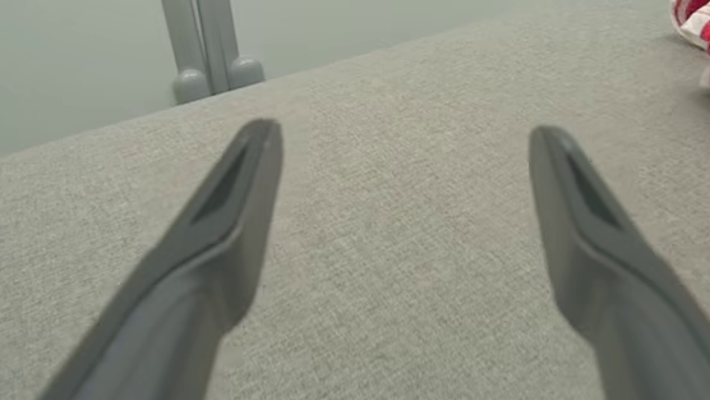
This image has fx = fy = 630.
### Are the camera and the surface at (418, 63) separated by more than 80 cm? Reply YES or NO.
NO

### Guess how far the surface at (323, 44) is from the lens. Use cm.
approximately 78.6 cm

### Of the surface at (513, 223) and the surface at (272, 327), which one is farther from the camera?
the surface at (513, 223)

